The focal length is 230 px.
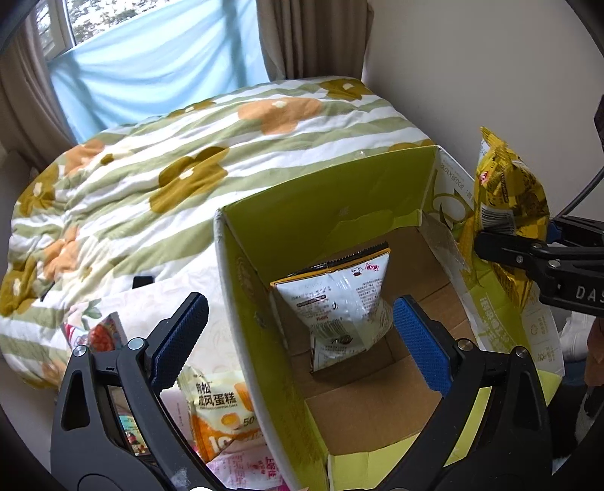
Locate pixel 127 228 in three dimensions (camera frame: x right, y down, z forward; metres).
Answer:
(-0.572, -0.014, 0.614)

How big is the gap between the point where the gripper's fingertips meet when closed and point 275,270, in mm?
159

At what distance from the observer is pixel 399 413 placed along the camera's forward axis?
200 mm

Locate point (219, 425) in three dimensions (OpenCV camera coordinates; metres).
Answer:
(-0.076, 0.178, 0.151)

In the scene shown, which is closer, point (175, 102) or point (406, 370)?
point (406, 370)

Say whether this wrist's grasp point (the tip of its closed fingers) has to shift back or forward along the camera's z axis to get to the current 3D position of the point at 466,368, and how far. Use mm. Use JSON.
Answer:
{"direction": "back", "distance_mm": 76}

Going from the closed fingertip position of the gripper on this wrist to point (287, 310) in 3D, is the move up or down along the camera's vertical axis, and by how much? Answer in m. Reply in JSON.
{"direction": "down", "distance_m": 0.064}

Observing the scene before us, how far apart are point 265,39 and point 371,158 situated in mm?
1122

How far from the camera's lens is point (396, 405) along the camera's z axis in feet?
0.676

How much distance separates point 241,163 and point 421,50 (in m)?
0.897

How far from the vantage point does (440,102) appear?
2.399ft

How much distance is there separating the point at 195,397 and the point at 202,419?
2.4 cm

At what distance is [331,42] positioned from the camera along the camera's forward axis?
3.295 ft

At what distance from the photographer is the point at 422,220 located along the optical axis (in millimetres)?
320

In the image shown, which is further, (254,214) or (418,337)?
(254,214)

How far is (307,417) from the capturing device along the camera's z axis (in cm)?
20.1

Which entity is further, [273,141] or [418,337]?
[273,141]

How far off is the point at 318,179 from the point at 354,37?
1.312m

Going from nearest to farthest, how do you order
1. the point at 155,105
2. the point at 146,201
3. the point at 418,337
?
1. the point at 418,337
2. the point at 146,201
3. the point at 155,105

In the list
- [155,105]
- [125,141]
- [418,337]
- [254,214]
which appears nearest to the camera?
[418,337]

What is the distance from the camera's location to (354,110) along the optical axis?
2.765ft

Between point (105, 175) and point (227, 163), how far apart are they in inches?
23.00

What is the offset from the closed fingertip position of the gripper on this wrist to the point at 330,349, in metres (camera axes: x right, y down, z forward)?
(0.030, 0.083, 0.084)

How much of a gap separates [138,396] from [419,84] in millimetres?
1191

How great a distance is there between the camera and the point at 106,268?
547mm

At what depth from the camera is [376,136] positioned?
0.759 m

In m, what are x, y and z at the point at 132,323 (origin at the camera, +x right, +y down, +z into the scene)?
(-0.269, 0.144, 0.279)
